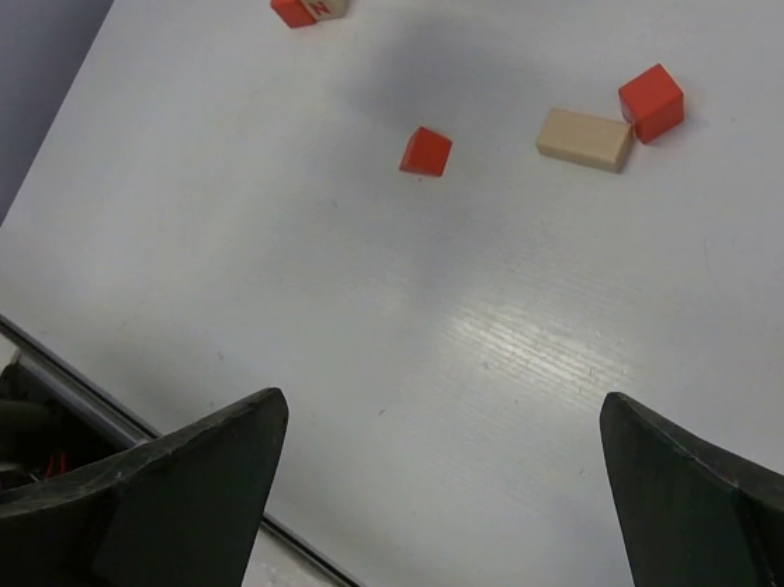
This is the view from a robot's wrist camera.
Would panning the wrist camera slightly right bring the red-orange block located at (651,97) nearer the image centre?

yes

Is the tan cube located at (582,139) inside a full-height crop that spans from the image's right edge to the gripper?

yes

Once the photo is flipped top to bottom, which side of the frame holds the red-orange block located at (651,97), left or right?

right

